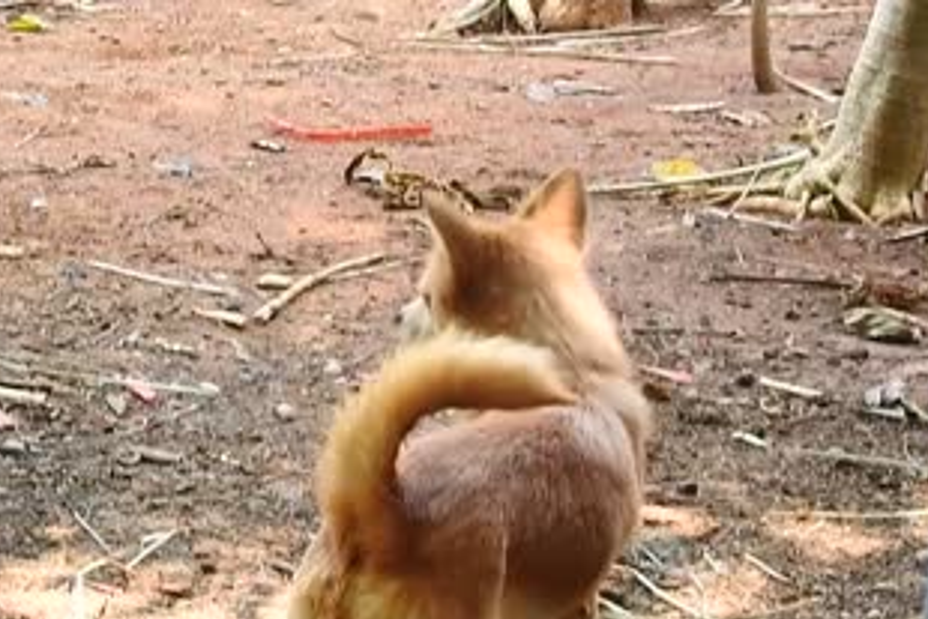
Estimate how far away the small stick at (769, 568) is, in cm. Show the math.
Edge pixels: (743, 553), (790, 583)
Actual size ≈ 12.2 cm
Size in pixels = sqrt((790 - 743)^2 + (583 - 553)^2) = 56 px
Focal length ≈ 2260 px
Distance from the camera = focal length * actual size / size in pixels = 2260 * 12.2 / 56 = 492.4 cm
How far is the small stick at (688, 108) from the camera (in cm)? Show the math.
Edge pixels: (651, 109), (726, 105)
Actual size ≈ 32.6 cm
Size in pixels = sqrt((726 - 651)^2 + (109 - 105)^2) = 75 px
Distance from the camera = focal length * actual size / size in pixels = 2260 * 32.6 / 75 = 982.3 cm
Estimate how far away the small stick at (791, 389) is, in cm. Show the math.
Edge pixels: (756, 380), (825, 398)
Actual size ≈ 19.2 cm
Size in pixels = sqrt((825 - 756)^2 + (398 - 380)^2) = 71 px
Distance from the camera = focal length * actual size / size in pixels = 2260 * 19.2 / 71 = 611.2 cm
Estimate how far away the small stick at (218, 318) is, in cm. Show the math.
Edge pixels: (193, 310), (249, 322)
Actual size ≈ 16.6 cm
Size in pixels = sqrt((249 - 193)^2 + (322 - 310)^2) = 57 px
Distance from the camera = focal length * actual size / size in pixels = 2260 * 16.6 / 57 = 658.2 cm
